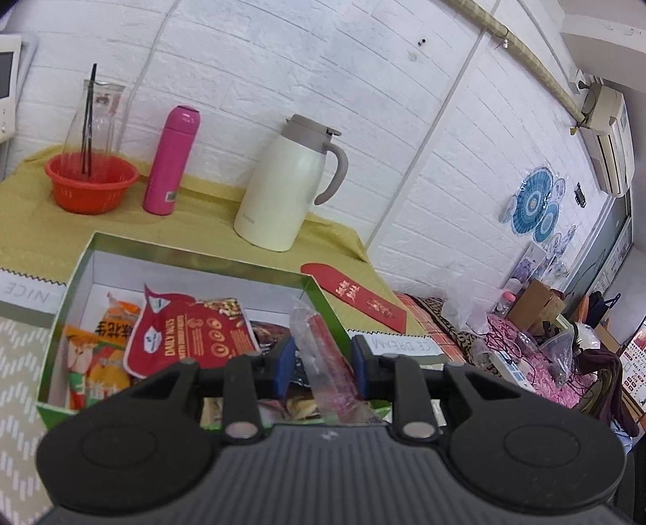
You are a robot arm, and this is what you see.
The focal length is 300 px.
Roughly how far is the spot at pixel x=579, y=286 from the spot at pixel x=291, y=160 in the actual scene? Roughly is fine. Answer: Approx. 104 inches.
Along the viewing direction, how far away is the spot at pixel x=392, y=161? Roughly is fine. Answer: Approx. 29 inches.
From where the camera sits, does the spot at pixel x=81, y=212 lie nearer than the spot at pixel x=277, y=233? Answer: Yes.
Quick one: depth of the spot at pixel x=291, y=160? Roughly is fine. Answer: Approx. 21 inches.
